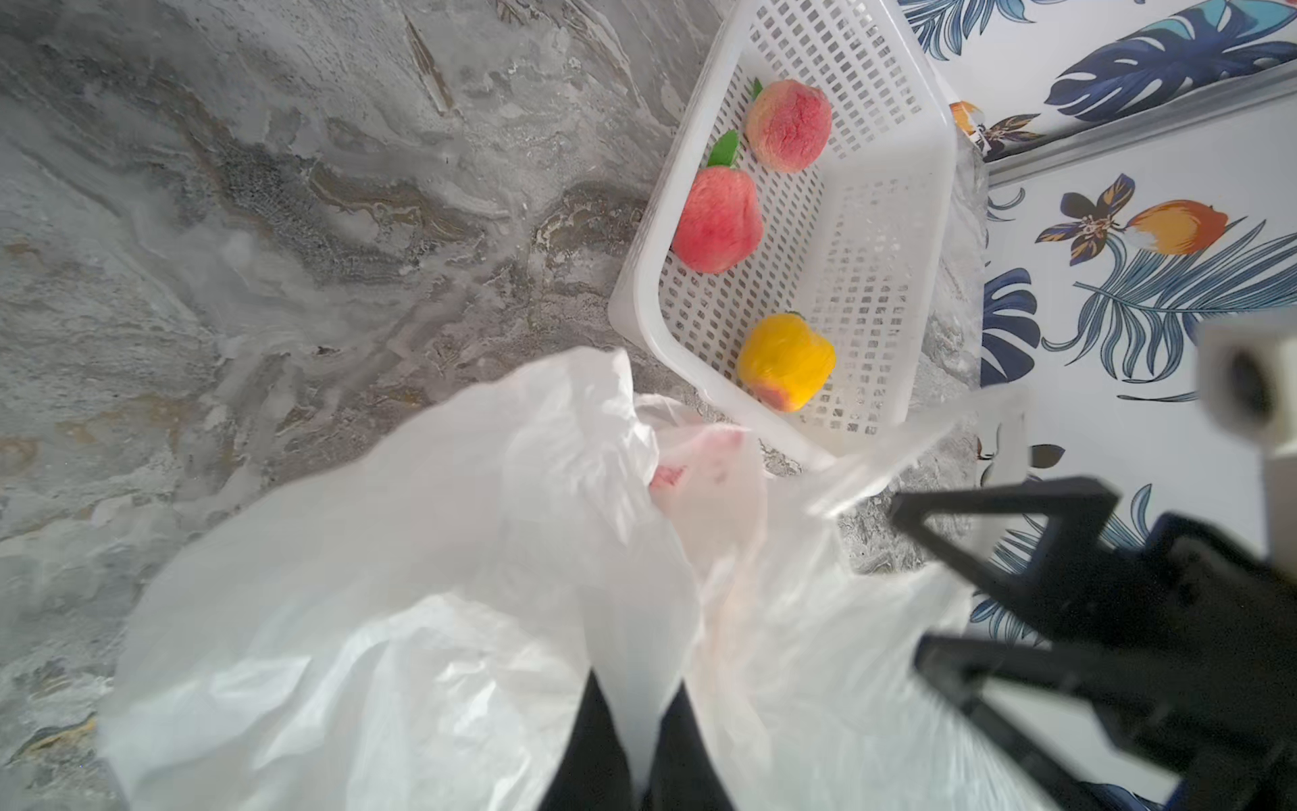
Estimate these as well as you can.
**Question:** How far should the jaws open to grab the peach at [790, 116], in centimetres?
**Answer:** 7 cm

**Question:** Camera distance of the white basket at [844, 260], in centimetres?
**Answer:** 46 cm

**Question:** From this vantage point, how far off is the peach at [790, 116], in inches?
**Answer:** 15 in

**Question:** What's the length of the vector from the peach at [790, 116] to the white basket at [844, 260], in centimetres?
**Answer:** 15 cm

